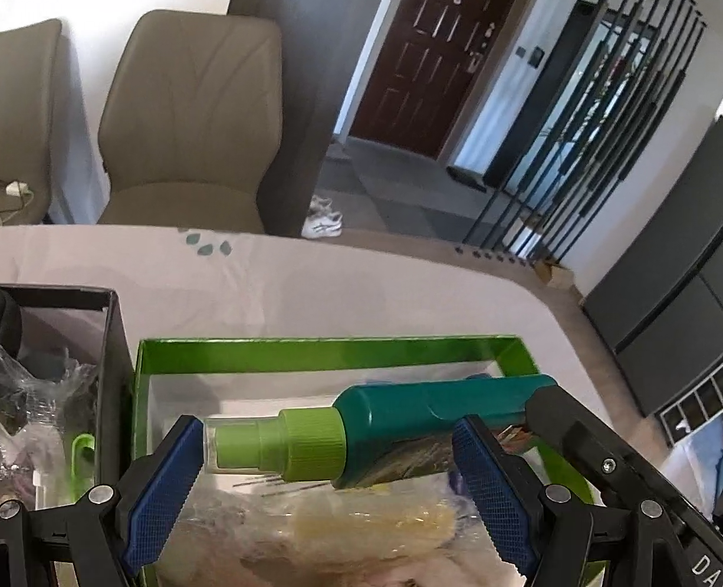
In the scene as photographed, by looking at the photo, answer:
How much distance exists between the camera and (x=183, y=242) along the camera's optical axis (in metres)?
0.300

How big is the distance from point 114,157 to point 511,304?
868 millimetres

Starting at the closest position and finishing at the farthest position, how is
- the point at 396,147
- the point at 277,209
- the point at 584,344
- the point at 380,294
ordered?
the point at 380,294
the point at 277,209
the point at 584,344
the point at 396,147

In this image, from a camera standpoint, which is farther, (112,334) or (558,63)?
(558,63)

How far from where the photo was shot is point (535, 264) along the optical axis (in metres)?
2.263

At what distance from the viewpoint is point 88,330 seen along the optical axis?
0.370 feet

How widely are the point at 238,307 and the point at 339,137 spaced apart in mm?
2415

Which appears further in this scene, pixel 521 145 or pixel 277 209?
pixel 521 145

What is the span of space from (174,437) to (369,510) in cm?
9.9

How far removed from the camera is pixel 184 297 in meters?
0.258

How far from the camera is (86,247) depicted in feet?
0.825

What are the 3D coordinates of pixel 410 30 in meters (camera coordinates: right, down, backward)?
(0.356, -1.732, -1.915)

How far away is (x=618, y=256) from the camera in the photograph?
1.880 m

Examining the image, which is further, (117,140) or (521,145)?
(521,145)

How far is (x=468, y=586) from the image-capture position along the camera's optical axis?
136mm

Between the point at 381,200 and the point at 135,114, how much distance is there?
5.285 feet

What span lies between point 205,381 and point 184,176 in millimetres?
759

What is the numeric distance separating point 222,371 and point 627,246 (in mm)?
2430

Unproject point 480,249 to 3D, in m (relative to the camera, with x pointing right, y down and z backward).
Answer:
(0.720, -0.273, -2.093)

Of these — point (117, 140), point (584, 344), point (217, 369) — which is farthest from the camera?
point (584, 344)

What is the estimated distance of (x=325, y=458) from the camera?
10.9cm

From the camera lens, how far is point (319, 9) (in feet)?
2.303

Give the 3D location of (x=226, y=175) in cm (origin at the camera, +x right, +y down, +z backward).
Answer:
(-32.3, -29.4, -80.8)
